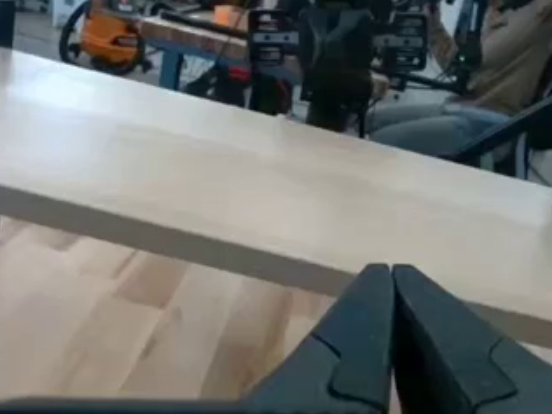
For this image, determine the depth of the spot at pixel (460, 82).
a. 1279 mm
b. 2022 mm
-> b. 2022 mm
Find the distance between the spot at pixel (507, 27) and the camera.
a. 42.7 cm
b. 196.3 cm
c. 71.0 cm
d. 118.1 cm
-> b. 196.3 cm
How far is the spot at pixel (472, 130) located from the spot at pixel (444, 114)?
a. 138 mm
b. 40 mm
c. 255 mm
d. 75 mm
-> a. 138 mm
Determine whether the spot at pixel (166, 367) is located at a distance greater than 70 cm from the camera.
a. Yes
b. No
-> b. No
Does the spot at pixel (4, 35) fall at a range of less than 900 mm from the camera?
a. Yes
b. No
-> a. Yes
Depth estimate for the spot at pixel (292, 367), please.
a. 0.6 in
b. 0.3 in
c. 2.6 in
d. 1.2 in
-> c. 2.6 in
